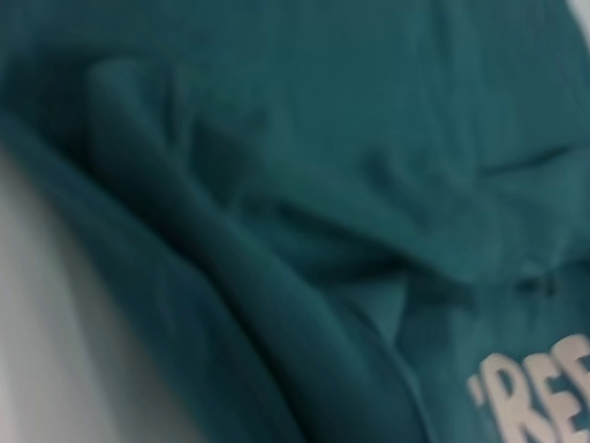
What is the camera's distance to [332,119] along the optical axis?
1.020 feet

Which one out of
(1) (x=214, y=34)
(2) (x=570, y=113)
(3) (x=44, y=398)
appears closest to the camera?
(3) (x=44, y=398)

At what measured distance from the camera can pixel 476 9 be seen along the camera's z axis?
0.446 m

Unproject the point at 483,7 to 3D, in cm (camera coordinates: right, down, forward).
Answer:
(11.9, -13.6, 45.5)

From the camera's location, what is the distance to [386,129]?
337 mm

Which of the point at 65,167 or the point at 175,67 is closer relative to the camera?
the point at 65,167

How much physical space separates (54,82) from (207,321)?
8.8 centimetres

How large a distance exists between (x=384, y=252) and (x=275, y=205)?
0.065m

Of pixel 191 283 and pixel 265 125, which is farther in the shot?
pixel 265 125

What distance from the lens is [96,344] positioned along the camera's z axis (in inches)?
7.83

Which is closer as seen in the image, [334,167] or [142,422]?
[142,422]

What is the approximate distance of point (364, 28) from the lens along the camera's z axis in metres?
0.350

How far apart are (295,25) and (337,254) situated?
104mm

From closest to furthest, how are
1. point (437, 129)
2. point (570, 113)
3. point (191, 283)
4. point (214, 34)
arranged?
1. point (191, 283)
2. point (214, 34)
3. point (437, 129)
4. point (570, 113)

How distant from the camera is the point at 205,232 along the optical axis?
230 mm

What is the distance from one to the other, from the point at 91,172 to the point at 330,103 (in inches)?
5.11

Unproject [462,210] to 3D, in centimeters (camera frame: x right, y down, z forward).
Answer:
(8.4, -0.6, 36.0)

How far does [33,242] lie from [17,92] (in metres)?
0.045

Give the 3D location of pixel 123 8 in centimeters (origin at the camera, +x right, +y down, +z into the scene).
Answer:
(-5.9, -7.4, 24.2)

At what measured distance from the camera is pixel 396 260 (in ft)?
1.038

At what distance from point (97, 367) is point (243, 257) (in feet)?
0.200

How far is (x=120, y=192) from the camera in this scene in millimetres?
222

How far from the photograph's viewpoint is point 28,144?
198 mm
